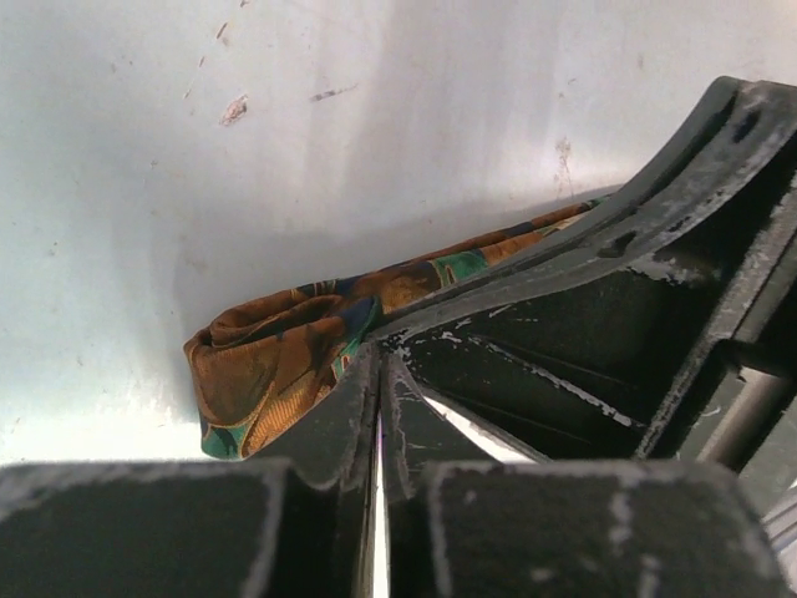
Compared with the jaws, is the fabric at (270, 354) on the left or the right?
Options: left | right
left
